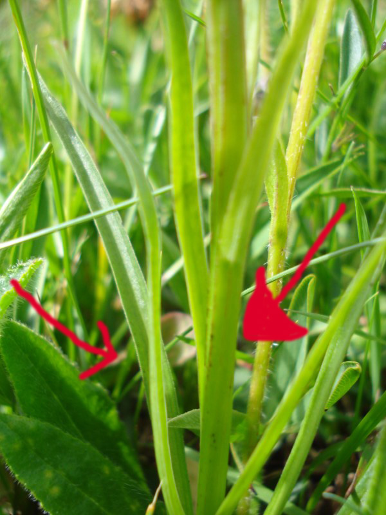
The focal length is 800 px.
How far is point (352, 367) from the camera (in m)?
0.176
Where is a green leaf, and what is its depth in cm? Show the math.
Location: (106, 231)
Edge pixels: (39, 76), (147, 385)
Size in pixels = √((147 − 39)² + (385 − 76)²) = 327 px
Real size ≈ 7.6 cm
Depth = focal length × real size ÷ size in pixels = 800 × 7.6 ÷ 327 = 18.6 cm
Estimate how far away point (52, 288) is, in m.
0.255
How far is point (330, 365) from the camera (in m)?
0.166
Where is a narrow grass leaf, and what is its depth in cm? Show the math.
Location: (349, 48)
Edge pixels: (341, 87), (352, 11)
Size in pixels = √((352 − 341)² + (87 − 11)²) = 77 px
Real size ≈ 2.1 cm
Depth = focal length × real size ÷ size in pixels = 800 × 2.1 ÷ 77 = 21.8 cm
